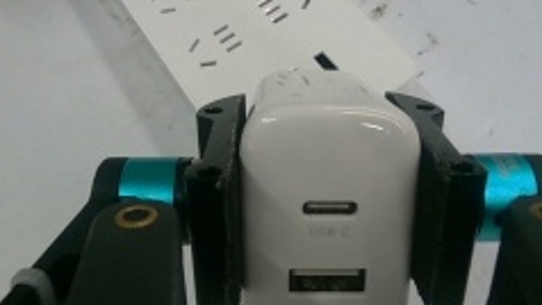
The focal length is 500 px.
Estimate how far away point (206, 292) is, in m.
0.091
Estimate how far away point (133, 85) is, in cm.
26.1
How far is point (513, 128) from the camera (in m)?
0.215
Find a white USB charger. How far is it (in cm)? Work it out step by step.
Position in the image: (324, 233)
Edge pixels: (244, 221), (411, 221)
Apparent size = 411 − 244 = 167 px
True size ≈ 3.3 cm
Depth = focal length × true size ÷ apparent size = 500 × 3.3 ÷ 167 = 9.9 cm
